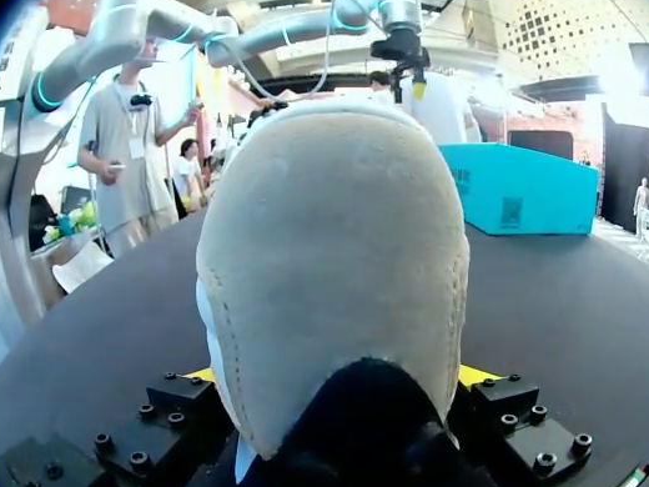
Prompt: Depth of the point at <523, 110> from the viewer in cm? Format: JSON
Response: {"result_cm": 416.3}

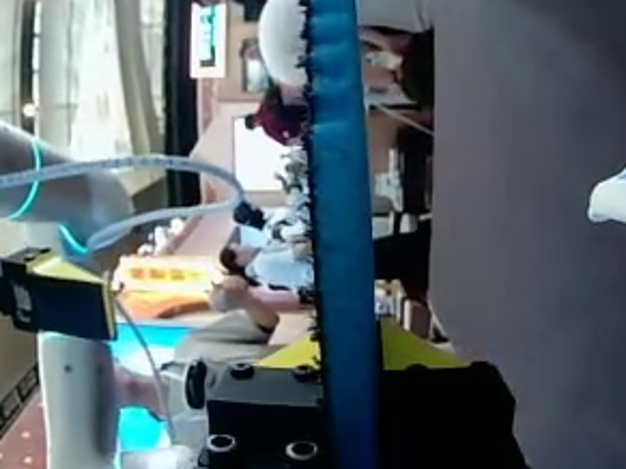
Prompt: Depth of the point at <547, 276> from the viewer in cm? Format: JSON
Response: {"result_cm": 44.8}

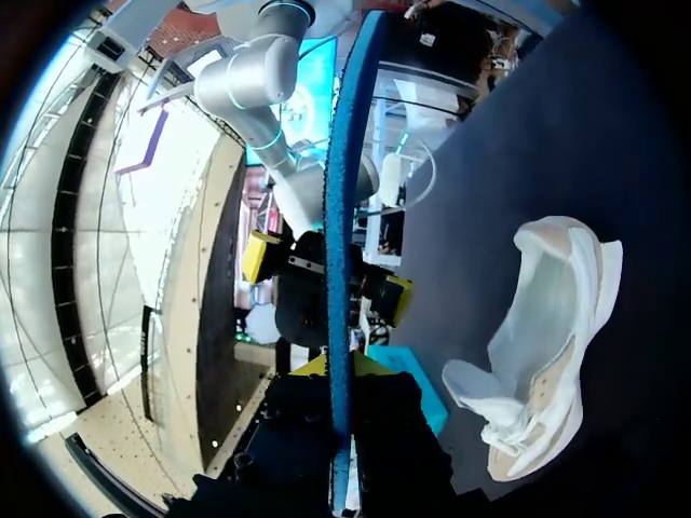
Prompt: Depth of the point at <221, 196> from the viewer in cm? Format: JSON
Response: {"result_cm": 501.9}

